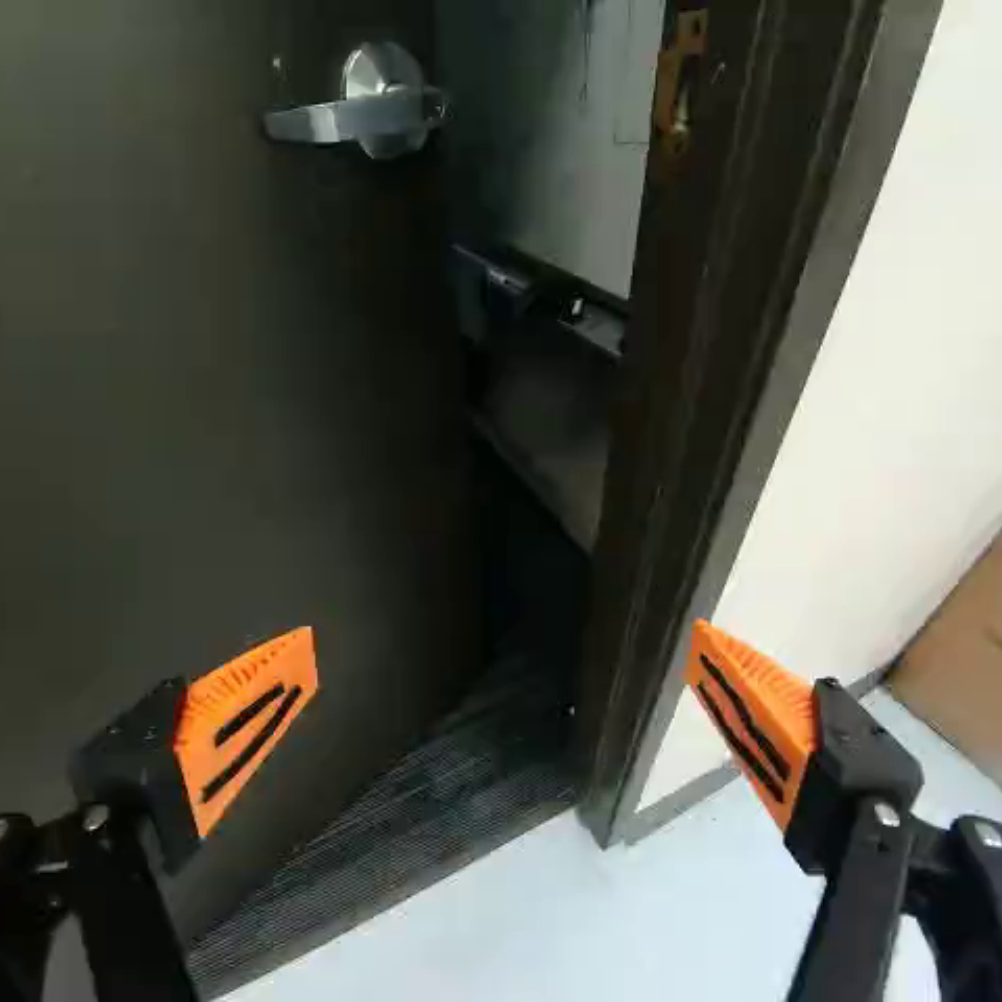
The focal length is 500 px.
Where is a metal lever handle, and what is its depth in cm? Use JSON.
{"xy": [406, 109], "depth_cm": 38.8}
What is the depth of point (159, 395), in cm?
40.6
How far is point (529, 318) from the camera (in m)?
1.002
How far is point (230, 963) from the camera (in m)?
0.711
